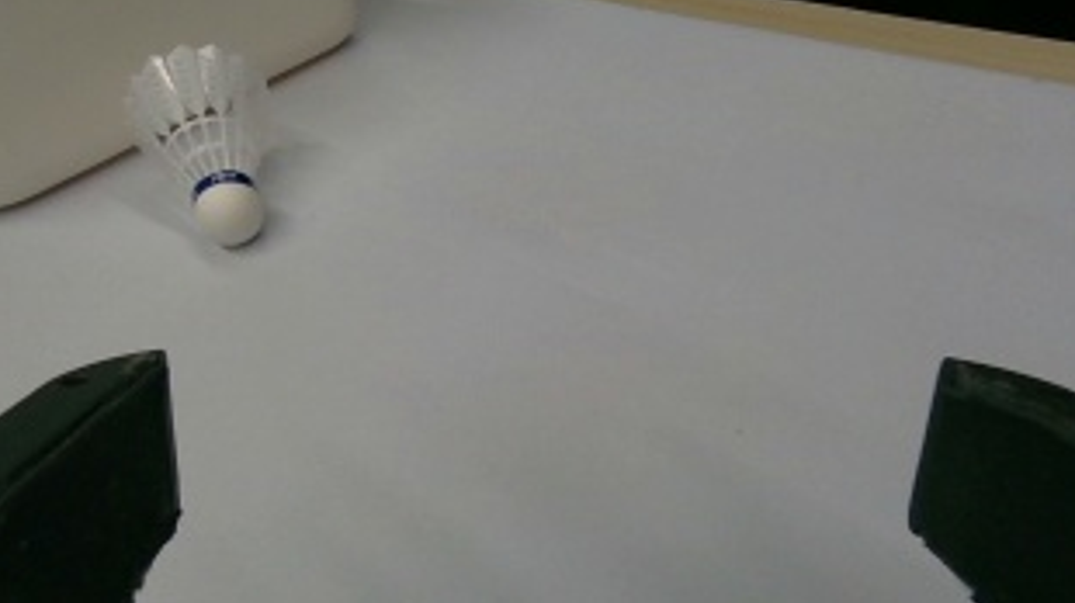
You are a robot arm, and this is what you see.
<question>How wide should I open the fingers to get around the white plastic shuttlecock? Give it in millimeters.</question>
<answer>49mm or so.</answer>
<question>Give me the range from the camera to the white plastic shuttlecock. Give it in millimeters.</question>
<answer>The white plastic shuttlecock sits about 302mm away.</answer>
